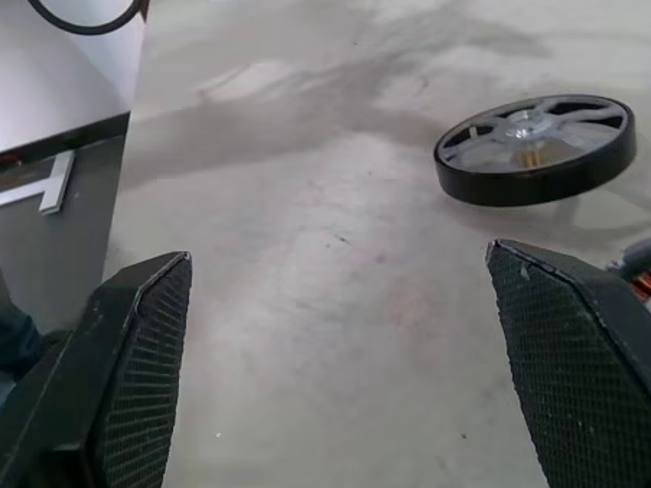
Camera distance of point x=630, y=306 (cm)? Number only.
7.5
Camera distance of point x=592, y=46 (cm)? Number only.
32.6
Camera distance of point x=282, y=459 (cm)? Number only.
20.1
